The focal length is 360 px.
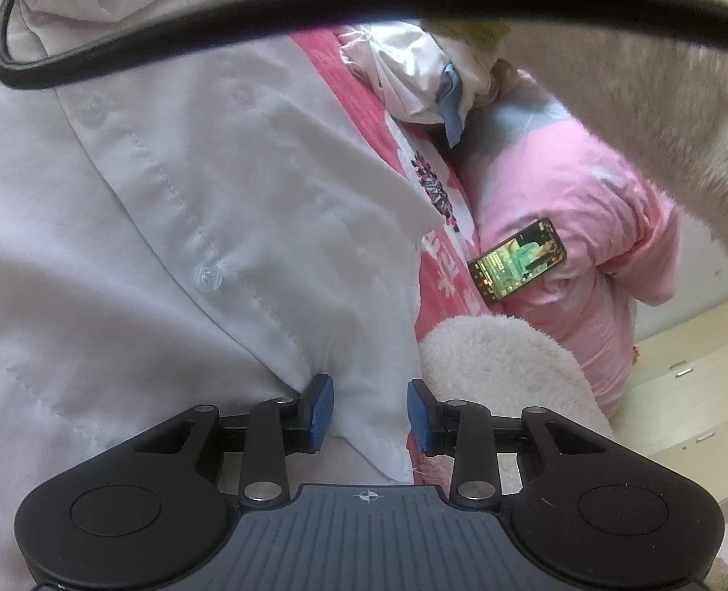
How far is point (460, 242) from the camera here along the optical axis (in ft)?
1.622

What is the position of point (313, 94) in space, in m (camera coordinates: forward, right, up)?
(0.228, -0.037, 0.144)

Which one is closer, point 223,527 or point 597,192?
point 223,527

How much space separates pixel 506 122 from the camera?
56.8 centimetres

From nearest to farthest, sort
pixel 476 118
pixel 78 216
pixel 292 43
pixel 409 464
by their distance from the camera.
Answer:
pixel 78 216 < pixel 409 464 < pixel 292 43 < pixel 476 118

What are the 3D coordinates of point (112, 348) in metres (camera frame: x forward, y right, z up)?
(0.078, -0.066, -0.013)

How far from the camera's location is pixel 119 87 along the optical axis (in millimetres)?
98

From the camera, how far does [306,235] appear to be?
0.168 m

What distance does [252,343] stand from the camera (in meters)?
0.120

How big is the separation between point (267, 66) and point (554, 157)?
0.488 metres

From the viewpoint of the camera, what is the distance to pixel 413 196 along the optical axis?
0.262 metres

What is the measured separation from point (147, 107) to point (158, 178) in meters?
0.036

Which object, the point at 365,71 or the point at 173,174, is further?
the point at 365,71

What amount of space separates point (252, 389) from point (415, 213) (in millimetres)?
196

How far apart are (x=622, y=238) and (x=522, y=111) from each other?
11.38 inches

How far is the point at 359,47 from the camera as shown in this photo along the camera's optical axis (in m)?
0.400

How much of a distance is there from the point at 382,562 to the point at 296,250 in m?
0.130

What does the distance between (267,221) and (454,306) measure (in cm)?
26.3

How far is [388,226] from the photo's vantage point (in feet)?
0.778

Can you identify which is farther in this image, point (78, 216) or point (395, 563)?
point (78, 216)

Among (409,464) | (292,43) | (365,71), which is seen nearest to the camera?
(409,464)

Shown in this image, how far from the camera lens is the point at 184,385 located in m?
0.096

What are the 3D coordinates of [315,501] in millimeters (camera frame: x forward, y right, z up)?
(62, -10, -40)
